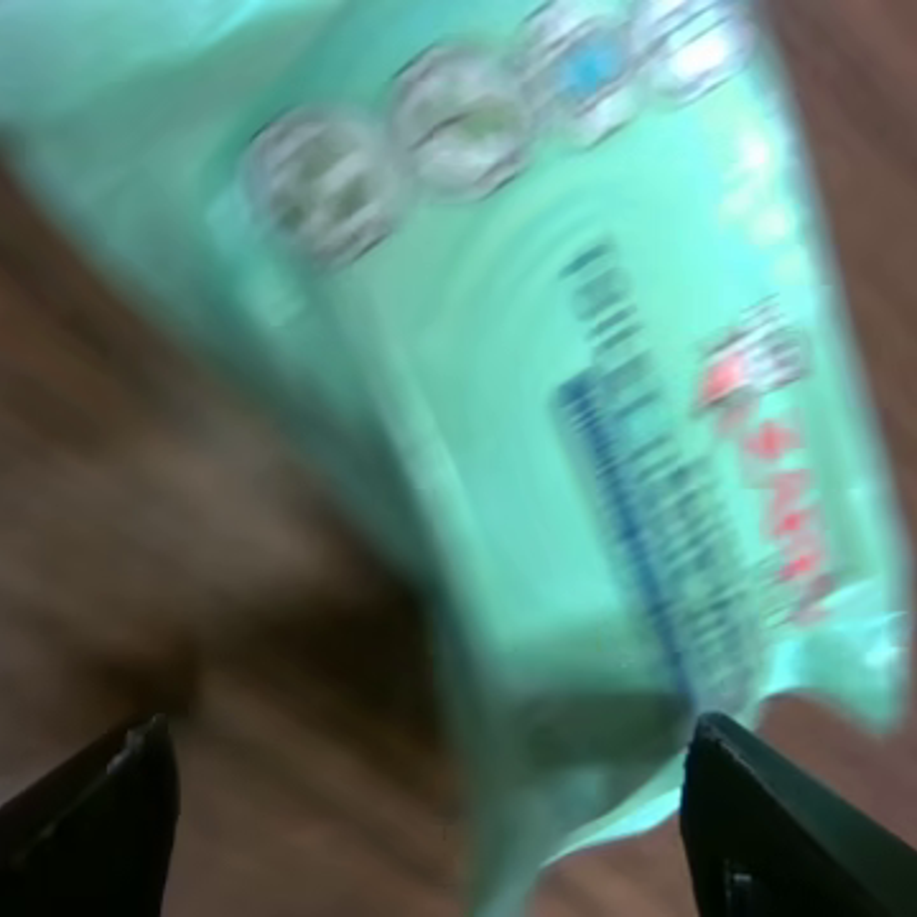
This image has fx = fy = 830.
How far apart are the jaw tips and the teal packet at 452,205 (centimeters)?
~6.1 cm.
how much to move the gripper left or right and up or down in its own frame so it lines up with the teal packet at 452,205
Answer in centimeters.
Right 0.3 cm, up 5.9 cm.
